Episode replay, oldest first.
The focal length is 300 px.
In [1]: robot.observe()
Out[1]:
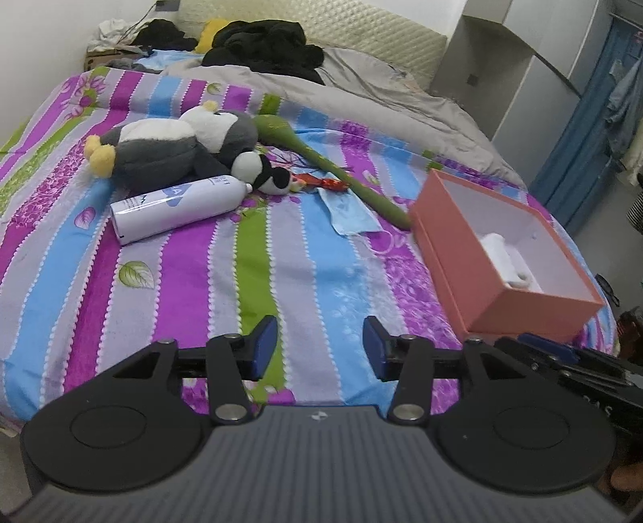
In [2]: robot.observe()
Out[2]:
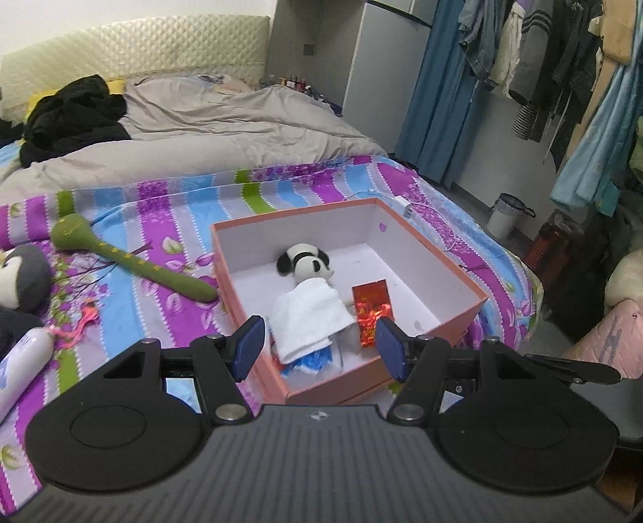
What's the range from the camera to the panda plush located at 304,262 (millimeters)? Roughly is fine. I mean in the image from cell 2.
510 mm
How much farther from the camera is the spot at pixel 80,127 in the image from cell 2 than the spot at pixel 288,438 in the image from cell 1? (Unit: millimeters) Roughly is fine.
648 mm
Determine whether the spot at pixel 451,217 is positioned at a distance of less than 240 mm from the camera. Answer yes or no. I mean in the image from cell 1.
no
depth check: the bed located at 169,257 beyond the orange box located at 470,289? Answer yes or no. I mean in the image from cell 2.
yes
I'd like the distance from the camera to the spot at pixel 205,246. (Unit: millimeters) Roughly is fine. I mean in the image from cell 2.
579 mm
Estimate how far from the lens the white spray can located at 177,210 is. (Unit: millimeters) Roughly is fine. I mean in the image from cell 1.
381 mm
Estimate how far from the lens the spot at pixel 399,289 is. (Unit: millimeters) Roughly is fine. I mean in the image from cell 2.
568 mm
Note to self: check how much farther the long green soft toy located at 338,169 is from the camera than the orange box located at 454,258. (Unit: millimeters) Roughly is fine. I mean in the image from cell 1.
180 mm
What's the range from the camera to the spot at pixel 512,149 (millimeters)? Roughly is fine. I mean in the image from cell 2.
1829 mm
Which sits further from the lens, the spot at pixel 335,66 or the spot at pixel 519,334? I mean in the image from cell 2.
the spot at pixel 335,66
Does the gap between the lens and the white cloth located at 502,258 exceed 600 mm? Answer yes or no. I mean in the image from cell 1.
no
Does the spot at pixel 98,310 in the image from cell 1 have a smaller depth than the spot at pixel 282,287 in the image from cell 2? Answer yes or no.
yes
